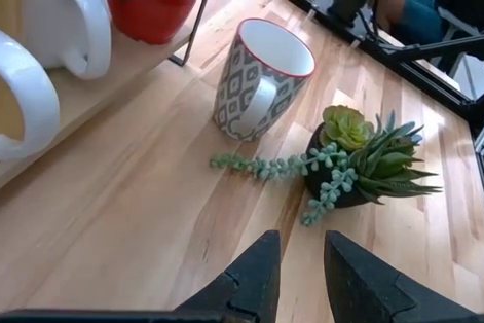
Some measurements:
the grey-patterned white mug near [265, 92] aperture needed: 0.07 m
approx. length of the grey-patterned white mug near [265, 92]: 0.12 m
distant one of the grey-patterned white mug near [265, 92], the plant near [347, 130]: the plant
